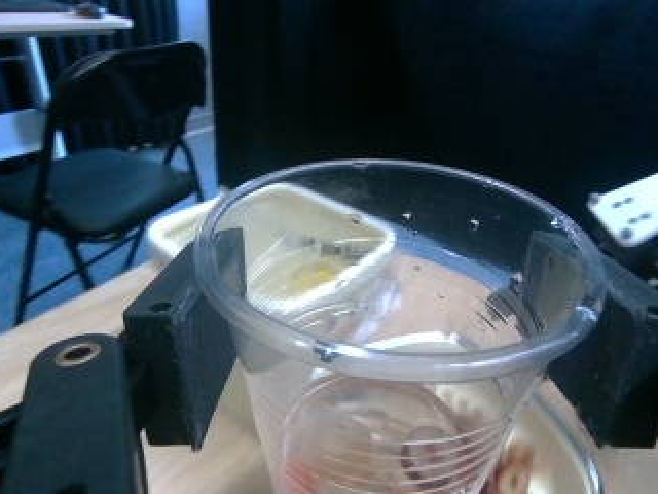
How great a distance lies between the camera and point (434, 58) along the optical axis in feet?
4.144

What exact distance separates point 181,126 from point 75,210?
379mm

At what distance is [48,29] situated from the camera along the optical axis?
51.59 inches

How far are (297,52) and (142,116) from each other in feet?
2.245

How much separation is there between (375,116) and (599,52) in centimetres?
66.6

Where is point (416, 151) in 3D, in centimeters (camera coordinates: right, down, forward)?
(27.5, -30.0, 139.2)

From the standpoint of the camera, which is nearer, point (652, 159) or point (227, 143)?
point (652, 159)

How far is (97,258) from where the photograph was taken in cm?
150.4

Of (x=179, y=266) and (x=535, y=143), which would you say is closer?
(x=179, y=266)

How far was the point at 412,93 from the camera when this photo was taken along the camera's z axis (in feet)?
4.423

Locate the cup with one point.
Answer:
(391,340)

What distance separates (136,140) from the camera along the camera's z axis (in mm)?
2354

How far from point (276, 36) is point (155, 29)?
1.093 m

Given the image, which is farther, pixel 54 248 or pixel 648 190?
pixel 54 248

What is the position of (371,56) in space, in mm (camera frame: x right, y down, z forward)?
(135, -603, 1408)

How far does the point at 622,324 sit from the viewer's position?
0.072m

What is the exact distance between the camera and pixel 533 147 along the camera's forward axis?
1139 mm

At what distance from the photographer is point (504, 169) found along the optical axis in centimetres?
120.5
